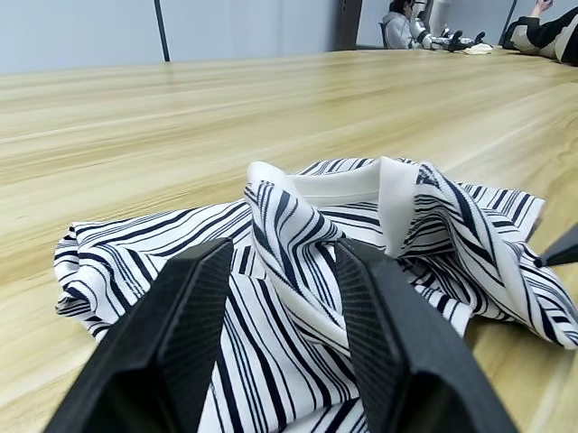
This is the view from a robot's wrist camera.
camera to the point at x=223, y=191 distance pls
A rough figure will do.

25 centimeters

Tell me the distance from the viewpoint to the point at x=435, y=265. A rough figure will do.

16 centimeters

Kindly provide the distance between the point at x=335, y=338 and the point at x=42, y=87. A rough figure will do.

67 centimeters

How far is the point at x=42, y=87 from where the picture was taken? A rough figure will do.

49 centimeters

